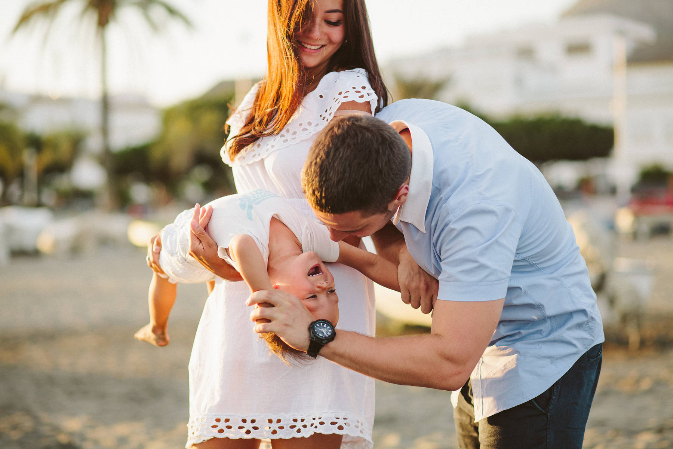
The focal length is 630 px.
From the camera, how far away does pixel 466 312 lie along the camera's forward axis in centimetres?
174

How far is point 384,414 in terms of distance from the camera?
5.48 m

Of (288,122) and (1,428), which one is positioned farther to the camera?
(1,428)

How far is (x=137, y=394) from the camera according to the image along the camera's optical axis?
6.06 meters

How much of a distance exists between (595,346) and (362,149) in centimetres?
107

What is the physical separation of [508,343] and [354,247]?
0.63m

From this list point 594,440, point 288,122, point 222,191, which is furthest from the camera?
point 222,191

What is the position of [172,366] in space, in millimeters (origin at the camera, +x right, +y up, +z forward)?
(-1822, -1577, 6961)

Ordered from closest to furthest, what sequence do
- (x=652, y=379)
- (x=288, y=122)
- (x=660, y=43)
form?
(x=288, y=122) < (x=652, y=379) < (x=660, y=43)

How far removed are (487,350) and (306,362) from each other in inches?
23.7

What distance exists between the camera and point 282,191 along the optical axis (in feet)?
7.66

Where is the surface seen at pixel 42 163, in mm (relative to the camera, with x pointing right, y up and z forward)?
(-17941, 3707, 38219)

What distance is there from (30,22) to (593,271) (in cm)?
1582

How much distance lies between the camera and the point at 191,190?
149 feet

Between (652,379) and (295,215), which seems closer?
(295,215)

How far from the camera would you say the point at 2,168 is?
34.8 m

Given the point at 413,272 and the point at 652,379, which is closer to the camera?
the point at 413,272

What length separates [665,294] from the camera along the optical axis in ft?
32.5

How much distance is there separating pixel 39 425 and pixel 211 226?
399 cm

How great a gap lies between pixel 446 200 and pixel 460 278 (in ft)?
0.74

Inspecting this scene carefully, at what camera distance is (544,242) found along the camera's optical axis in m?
1.92

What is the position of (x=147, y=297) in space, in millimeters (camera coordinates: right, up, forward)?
(-3266, -1261, 10805)

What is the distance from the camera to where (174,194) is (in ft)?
131
